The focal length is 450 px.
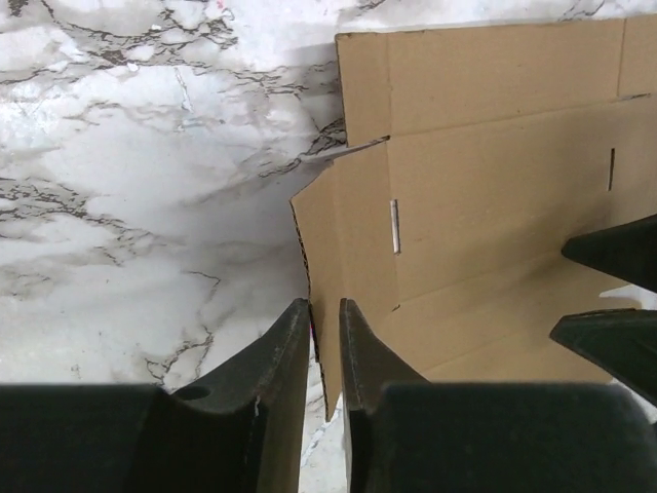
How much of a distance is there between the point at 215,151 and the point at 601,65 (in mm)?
245

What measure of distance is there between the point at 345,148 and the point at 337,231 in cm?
4.3

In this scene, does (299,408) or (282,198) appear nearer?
(299,408)

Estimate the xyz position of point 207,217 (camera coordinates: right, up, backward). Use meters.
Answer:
(-0.052, 0.013, -0.197)

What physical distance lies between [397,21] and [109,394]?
22.0 centimetres

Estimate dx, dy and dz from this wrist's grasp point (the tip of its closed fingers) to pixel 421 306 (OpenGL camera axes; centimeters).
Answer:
(5.5, -1.4, -10.6)

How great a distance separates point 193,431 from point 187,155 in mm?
161

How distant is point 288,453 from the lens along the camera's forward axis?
0.293 ft

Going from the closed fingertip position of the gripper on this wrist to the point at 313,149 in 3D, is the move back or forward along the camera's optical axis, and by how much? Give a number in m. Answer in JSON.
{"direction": "forward", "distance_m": 0.060}

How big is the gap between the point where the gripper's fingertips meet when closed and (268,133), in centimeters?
9.0

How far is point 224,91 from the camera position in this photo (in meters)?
0.188

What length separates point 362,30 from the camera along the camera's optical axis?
0.676ft

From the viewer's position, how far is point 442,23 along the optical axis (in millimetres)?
222

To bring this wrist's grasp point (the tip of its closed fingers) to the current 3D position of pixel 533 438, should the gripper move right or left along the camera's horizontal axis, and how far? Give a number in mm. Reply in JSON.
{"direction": "right", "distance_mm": 16}

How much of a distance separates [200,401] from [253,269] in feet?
0.465

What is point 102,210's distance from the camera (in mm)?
179

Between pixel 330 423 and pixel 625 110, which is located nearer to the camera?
pixel 330 423

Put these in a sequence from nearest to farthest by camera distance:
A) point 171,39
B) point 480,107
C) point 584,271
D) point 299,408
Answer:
point 299,408
point 171,39
point 480,107
point 584,271

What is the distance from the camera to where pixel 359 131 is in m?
0.210

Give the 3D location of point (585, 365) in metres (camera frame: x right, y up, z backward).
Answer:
(0.201, -0.093, -0.337)

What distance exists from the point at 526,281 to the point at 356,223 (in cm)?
14.2

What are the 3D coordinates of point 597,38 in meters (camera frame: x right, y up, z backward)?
(0.166, 0.128, -0.266)

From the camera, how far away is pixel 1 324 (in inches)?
6.85

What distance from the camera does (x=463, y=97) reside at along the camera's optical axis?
23.5 centimetres

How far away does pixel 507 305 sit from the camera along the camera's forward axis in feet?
0.936

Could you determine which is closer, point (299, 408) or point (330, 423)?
point (299, 408)

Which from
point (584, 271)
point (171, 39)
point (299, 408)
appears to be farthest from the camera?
point (584, 271)
